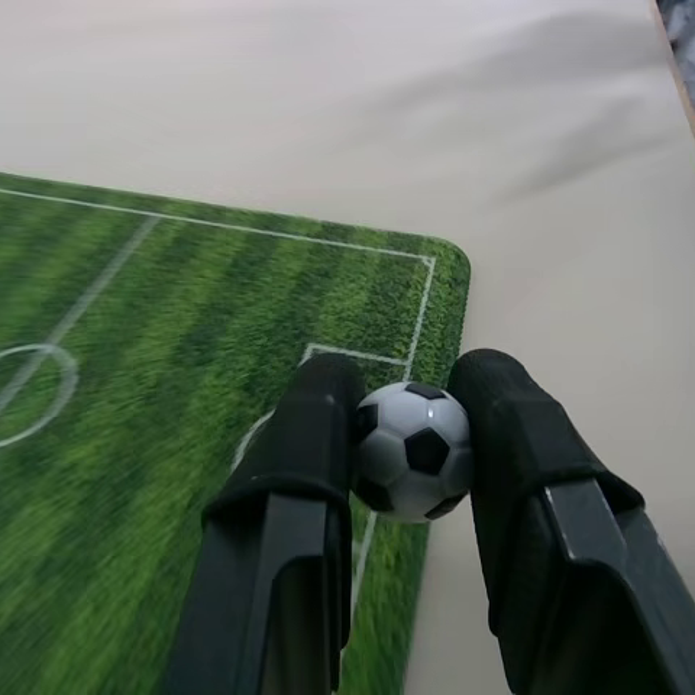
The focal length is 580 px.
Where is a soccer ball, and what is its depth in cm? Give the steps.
Position in the image: (414, 466)
Edge pixels: (413, 382), (413, 521)
Span in pixels = 521 − 382 = 139 px
Actual span ≈ 2.1 cm
Depth = focal length × actual span / span in pixels = 580 × 2.1 / 139 = 8.8 cm
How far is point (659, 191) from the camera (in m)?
0.222
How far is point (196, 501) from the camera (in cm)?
12.5
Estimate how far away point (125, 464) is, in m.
0.131
